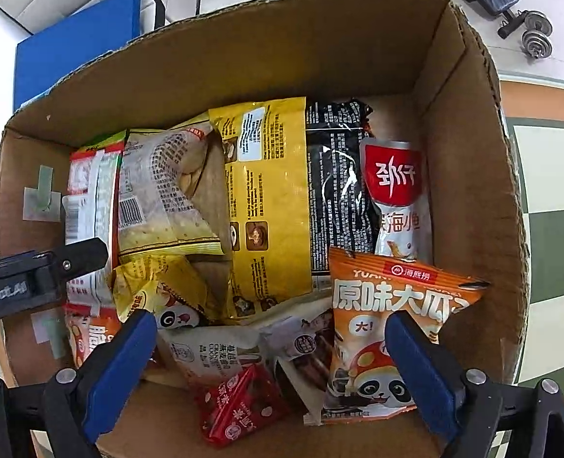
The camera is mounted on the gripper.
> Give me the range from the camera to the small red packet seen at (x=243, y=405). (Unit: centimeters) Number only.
16.0
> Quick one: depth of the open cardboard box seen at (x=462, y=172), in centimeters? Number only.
13.1
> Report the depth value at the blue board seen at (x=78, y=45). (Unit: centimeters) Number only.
50.0
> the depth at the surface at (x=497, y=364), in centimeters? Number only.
9.5
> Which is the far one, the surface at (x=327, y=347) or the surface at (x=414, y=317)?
surface at (x=327, y=347)
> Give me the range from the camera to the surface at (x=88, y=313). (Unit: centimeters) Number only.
18.6
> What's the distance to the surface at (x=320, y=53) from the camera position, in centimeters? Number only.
14.6
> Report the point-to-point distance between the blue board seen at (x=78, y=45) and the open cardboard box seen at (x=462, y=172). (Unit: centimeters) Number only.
80.6
